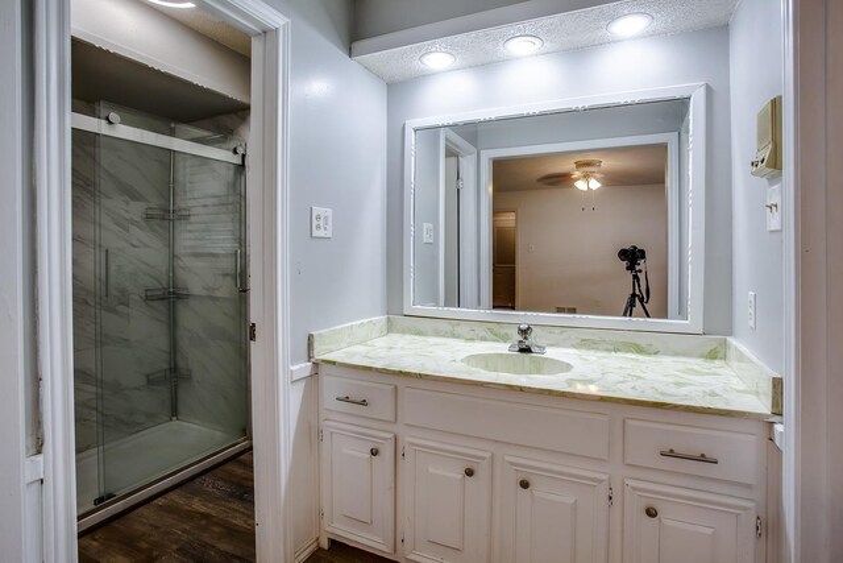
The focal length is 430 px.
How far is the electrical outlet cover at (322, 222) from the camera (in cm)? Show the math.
Edges: (321, 207), (321, 238)
True span ≈ 12.4 cm
Span in pixels = 238 − 207 = 31 px
Distance from the camera = focal length × true span ÷ span in pixels = 430 × 12.4 ÷ 31 = 172.0 cm
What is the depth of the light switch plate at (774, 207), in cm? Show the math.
Edges: (773, 184), (773, 231)
True span ≈ 12.1 cm
Span in pixels = 231 − 184 = 47 px
Distance from the camera = focal length × true span ÷ span in pixels = 430 × 12.1 ÷ 47 = 110.7 cm
